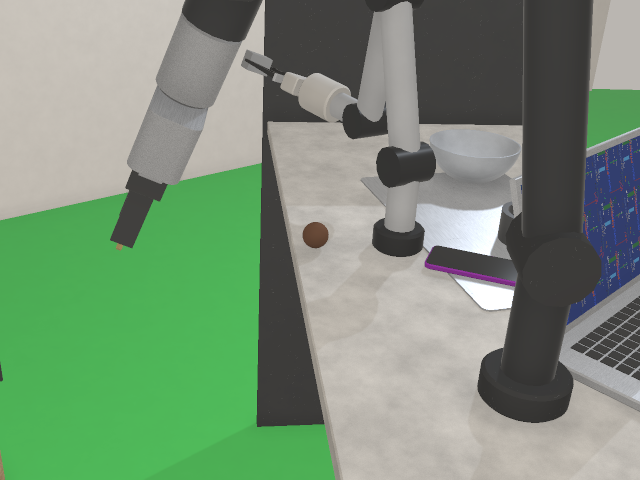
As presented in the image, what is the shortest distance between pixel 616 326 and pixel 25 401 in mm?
1744

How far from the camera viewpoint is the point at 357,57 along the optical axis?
1.687 m

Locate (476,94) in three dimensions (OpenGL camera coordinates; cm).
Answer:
(36.6, 34.1, -175.9)

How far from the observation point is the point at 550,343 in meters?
0.769

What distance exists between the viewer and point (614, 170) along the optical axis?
3.314 ft

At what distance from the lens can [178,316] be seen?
8.548 ft

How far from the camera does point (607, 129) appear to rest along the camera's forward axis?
5004mm

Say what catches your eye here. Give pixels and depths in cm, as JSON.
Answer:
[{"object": "phone", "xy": [472, 265], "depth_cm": 109.1}, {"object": "ball", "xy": [315, 235], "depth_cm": 111.6}]

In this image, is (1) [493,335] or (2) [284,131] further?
(2) [284,131]

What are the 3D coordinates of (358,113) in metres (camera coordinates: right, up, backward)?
(0.064, 0.210, -1.247)

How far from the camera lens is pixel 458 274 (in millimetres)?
1077

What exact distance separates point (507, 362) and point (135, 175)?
42.9cm

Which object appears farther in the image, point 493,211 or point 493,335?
point 493,211

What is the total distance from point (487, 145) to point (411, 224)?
1.477 feet

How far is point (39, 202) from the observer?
3.321m

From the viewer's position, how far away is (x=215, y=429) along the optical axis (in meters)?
2.083

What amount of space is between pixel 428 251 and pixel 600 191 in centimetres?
27.1
